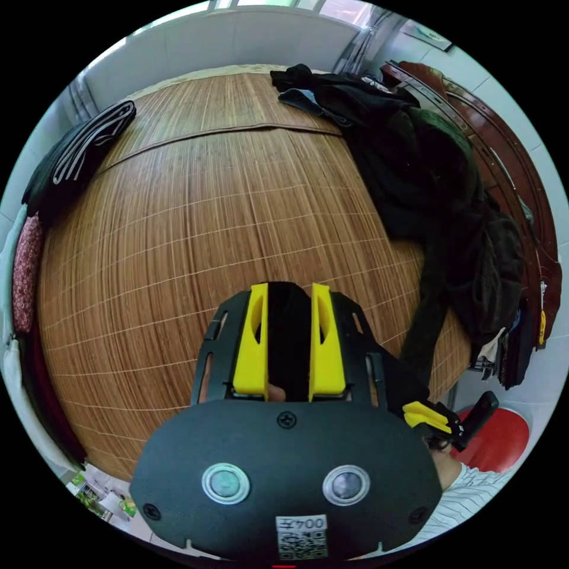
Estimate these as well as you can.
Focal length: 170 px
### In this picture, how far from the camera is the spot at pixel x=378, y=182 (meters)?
approximately 0.348m

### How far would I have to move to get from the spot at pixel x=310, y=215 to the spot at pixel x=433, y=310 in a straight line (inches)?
approximately 14.9in

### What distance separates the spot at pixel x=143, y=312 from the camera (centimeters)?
approximately 22.2cm

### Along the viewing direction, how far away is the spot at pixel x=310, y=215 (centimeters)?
approximately 30.7cm

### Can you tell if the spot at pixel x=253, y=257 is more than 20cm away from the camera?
yes

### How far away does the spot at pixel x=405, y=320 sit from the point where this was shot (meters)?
approximately 0.330m

